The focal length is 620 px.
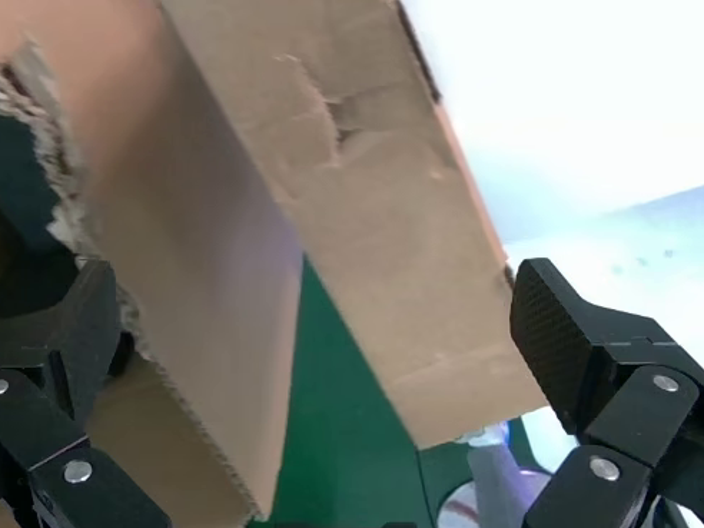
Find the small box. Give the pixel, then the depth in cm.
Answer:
(358, 150), 16.4 cm

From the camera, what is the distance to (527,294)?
0.16 metres

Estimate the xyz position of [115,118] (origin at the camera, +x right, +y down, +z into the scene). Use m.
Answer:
(-0.107, -0.066, 0.267)

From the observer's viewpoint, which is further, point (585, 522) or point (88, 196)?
point (88, 196)

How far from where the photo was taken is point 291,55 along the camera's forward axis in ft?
0.49

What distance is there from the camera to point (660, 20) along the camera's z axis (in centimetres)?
39.5

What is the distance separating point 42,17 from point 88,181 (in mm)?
71

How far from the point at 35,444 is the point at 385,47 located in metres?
0.12

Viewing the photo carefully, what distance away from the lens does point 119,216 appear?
0.25m

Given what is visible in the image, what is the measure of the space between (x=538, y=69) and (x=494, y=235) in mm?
263

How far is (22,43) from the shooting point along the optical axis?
0.701 feet

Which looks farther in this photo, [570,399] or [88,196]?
[88,196]

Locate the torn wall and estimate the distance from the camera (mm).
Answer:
(188, 179), 328 mm

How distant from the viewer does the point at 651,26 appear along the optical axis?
396 mm

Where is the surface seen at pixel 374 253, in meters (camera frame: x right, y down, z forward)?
(0.006, -0.003, 0.181)

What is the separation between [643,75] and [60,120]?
355mm

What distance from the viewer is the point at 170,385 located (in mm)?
261

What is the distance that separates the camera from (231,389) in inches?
12.12

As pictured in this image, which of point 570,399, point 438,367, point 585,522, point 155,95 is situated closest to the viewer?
point 585,522
